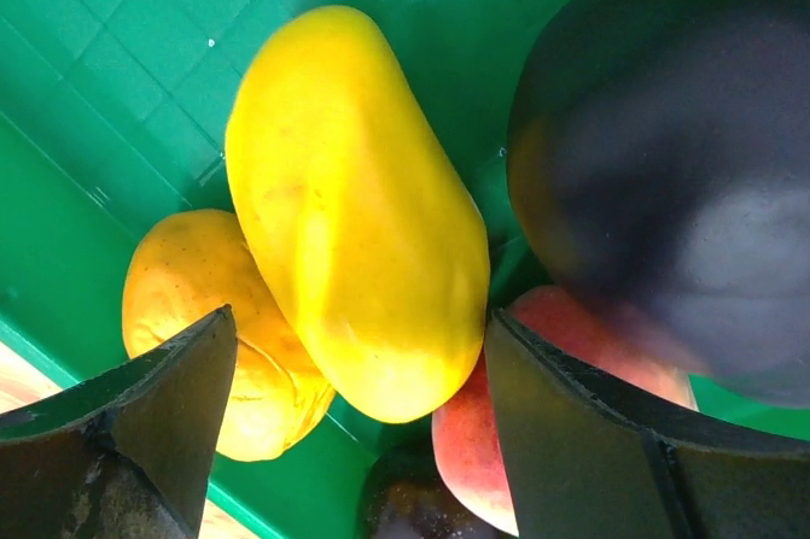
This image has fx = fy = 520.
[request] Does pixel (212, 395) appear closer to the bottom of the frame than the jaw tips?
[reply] yes
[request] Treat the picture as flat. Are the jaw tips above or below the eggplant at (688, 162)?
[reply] below
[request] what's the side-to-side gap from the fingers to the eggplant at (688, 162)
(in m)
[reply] 0.058 m right
